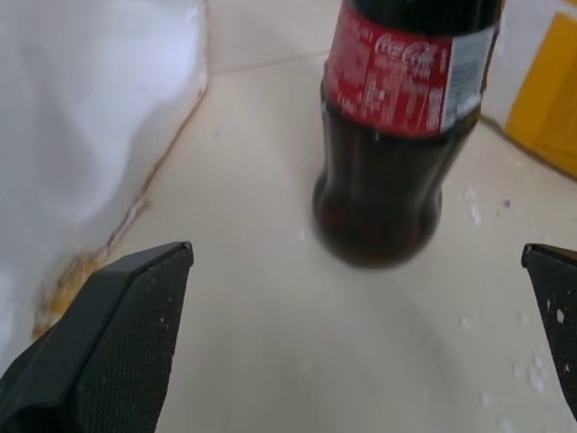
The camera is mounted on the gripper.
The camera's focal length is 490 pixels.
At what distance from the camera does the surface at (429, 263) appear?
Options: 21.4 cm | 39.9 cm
21.4 cm
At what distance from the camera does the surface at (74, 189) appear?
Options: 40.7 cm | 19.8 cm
19.8 cm
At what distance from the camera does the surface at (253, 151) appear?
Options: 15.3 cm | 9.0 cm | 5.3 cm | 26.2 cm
26.2 cm
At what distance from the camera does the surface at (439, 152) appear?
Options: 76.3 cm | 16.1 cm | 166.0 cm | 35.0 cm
16.1 cm
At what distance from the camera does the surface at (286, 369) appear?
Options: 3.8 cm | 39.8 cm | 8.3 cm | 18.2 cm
18.2 cm
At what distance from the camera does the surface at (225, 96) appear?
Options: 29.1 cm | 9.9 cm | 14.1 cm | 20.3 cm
29.1 cm
